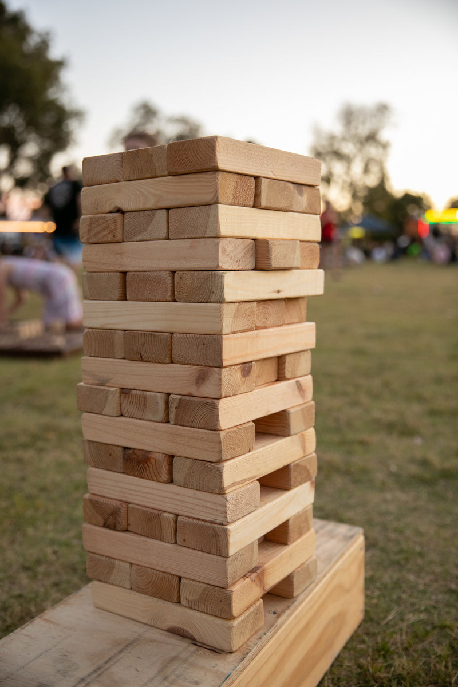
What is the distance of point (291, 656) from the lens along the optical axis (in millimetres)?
1629

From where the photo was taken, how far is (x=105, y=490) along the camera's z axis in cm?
168

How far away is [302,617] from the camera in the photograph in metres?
1.70

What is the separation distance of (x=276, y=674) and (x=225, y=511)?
510 millimetres

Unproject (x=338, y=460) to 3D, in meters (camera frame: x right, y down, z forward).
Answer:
(0.67, 0.72, 3.49)

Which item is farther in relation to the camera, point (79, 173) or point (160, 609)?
point (79, 173)

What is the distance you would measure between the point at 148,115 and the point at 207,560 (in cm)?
5660

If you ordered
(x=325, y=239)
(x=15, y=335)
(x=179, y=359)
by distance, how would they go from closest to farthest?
(x=179, y=359), (x=15, y=335), (x=325, y=239)

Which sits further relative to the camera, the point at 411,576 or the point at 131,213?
the point at 411,576

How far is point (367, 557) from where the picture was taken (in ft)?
8.33

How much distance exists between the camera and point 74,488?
3.14m

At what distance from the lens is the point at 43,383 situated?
5.27 meters

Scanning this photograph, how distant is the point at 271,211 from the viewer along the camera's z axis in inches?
62.4

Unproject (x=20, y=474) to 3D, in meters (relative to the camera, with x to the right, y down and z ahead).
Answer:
(-1.21, 0.76, 3.31)

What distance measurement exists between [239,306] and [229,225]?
0.68 ft

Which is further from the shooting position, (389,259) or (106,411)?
(389,259)

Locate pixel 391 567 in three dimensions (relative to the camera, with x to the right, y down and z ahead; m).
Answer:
(0.70, 0.96, 2.45)

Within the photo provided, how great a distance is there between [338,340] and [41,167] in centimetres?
2828

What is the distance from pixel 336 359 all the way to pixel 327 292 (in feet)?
23.5

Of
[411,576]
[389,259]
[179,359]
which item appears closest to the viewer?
[179,359]

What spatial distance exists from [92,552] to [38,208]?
32.1 metres

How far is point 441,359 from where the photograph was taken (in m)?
6.05

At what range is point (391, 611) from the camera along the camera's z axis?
217 centimetres
